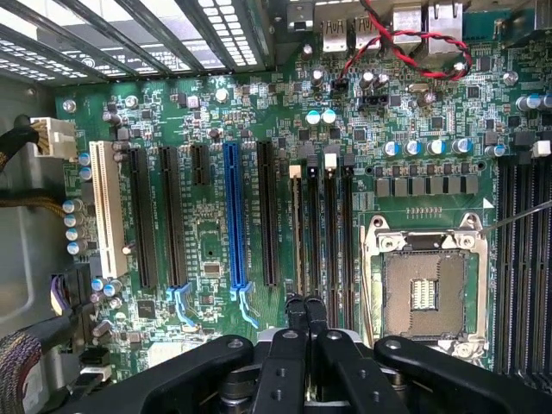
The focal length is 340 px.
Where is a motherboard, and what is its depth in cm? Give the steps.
Position in the image: (236, 193)
Opposite edges: (73, 203), (508, 190)
Span in pixels = sqrt((508 - 73)^2 + (203 - 190)^2) = 435 px
Actual span ≈ 27.0 cm
Distance from the camera = focal length * actual span / span in pixels = 340 * 27.0 / 435 = 21.1 cm
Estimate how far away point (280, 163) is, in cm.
21.1
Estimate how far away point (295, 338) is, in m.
0.109
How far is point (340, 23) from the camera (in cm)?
18.5
